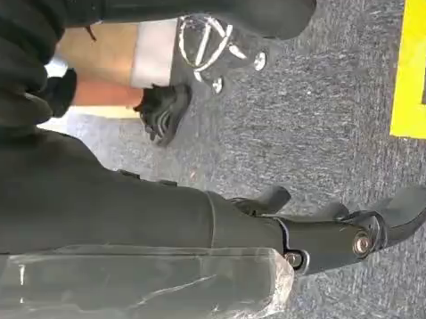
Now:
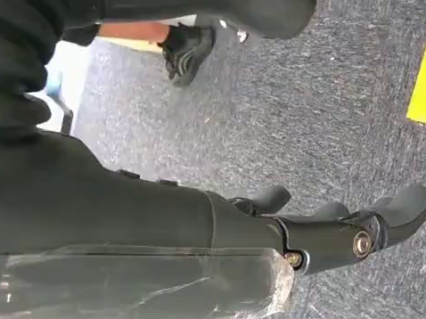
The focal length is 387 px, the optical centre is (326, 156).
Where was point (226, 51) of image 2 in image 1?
[204, 104]
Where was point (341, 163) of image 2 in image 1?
[333, 192]
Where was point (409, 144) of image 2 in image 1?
[397, 161]
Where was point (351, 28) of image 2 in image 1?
[323, 61]
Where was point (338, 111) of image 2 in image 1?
[322, 142]
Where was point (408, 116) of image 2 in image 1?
[392, 133]
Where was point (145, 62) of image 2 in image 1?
[123, 129]
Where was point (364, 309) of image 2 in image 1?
out of view
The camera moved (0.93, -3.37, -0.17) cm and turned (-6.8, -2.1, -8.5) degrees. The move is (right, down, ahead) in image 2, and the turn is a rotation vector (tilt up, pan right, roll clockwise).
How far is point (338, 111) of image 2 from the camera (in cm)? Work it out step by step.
In image 1: (322, 142)
Lens distortion: small
With the camera's turn undone = (322, 142) rotated by (6.8, 2.1, 8.5) degrees = (342, 96)
Disparity in y = 96 - 111 = -15 px
Pixels from centre = 96 - 156 = -60 px
Depth = (focal length * move down - pixels from centre * move ahead) / disparity = (387 * (-3.37) - (-60) * (-0.17)) / (-15) = (-1304.19 - 10.2) / (-15) = -1314.39 / (-15) = 87.6 cm
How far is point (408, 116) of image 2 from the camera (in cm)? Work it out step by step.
In image 1: (392, 133)
Lens distortion: small
With the camera's turn undone = (392, 133) rotated by (6.8, 2.1, 8.5) degrees = (414, 98)
Disparity in y = 98 - 116 = -18 px
Pixels from centre = 98 - 156 = -58 px
Depth = (focal length * move down - pixels from centre * move ahead) / disparity = (387 * (-3.37) - (-58) * (-0.17)) / (-18) = (-1304.19 - 9.86) / (-18) = -1314.05 / (-18) = 73.0 cm
